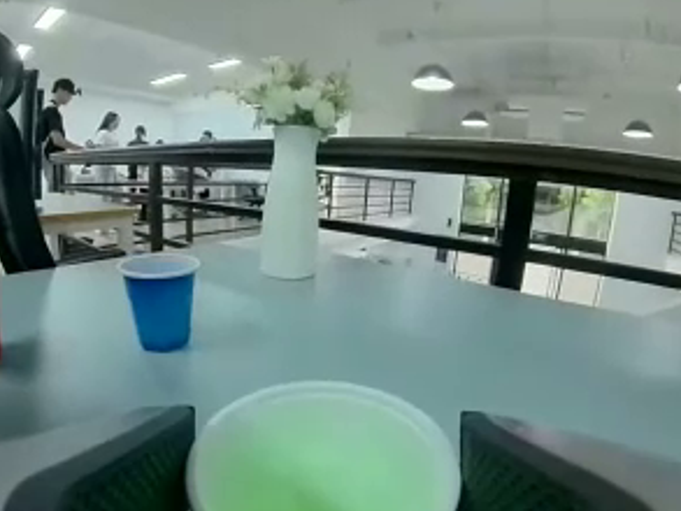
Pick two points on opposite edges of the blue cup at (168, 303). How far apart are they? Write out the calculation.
Physical size ≈ 5.4 cm
Endpoints: (128, 303), (191, 303)
Size in the image = 191 − 128 = 63 px
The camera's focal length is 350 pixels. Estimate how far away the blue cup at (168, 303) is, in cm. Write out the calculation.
Depth = focal length × physical size / size in the image = 350 × 5.4 / 63 = 30.0 cm
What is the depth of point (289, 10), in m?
3.69
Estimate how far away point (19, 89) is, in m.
0.43
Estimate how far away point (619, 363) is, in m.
0.32
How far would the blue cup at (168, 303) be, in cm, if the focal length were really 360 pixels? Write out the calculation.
Depth = focal length × physical size / size in the image = 360 × 5.4 / 63 = 30.9 cm
